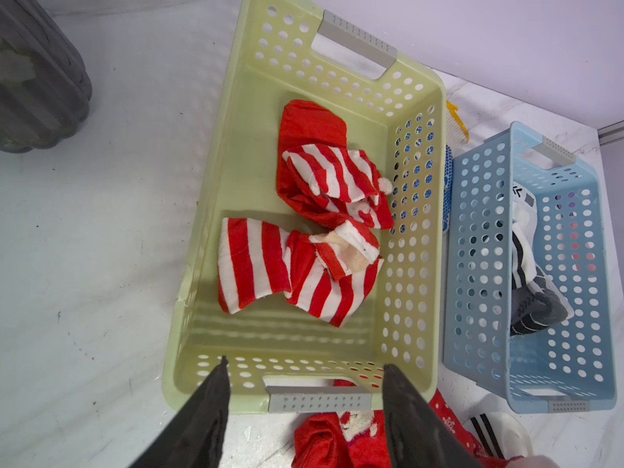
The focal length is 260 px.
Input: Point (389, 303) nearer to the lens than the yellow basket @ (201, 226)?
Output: Nope.
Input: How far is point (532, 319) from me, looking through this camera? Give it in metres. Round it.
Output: 0.33 metres.
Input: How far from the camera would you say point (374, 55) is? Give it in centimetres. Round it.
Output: 25 centimetres.
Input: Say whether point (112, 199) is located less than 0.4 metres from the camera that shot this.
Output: Yep.
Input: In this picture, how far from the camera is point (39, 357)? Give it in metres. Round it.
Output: 0.19 metres.
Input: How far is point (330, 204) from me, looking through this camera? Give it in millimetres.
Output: 241 millimetres.
